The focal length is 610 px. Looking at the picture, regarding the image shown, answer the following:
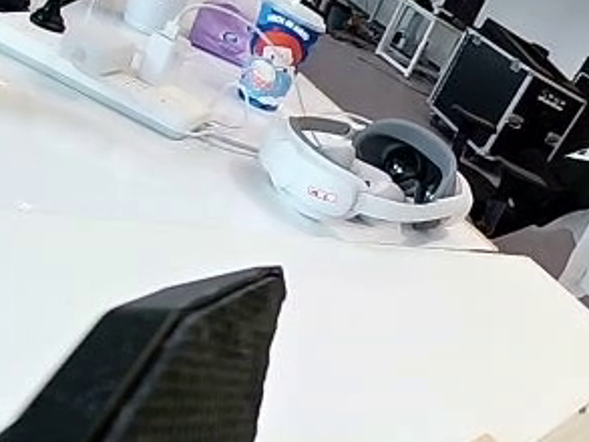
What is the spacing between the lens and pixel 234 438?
85 millimetres

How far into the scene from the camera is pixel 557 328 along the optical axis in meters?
0.69

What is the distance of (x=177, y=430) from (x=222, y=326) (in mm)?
15

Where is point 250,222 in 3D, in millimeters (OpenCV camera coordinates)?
(-40, 2, 614)

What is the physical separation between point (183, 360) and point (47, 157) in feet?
1.76

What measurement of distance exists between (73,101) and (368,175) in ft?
1.07

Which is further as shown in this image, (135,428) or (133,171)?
(133,171)

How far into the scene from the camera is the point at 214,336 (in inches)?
3.15

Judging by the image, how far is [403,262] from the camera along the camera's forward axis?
2.216 ft

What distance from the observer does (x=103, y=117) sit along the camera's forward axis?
2.259 feet

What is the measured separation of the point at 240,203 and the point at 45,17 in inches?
12.26

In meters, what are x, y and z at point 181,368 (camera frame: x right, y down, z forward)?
(-0.012, 0.017, 0.073)

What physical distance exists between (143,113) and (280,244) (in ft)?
0.73

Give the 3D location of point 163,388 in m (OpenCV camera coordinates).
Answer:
(-0.013, 0.018, 0.069)

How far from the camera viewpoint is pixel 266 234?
0.61 meters

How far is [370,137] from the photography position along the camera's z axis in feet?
2.69

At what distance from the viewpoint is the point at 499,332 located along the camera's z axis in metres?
0.62

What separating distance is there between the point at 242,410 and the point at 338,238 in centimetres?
57.8

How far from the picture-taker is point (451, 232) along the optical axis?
83.1 centimetres
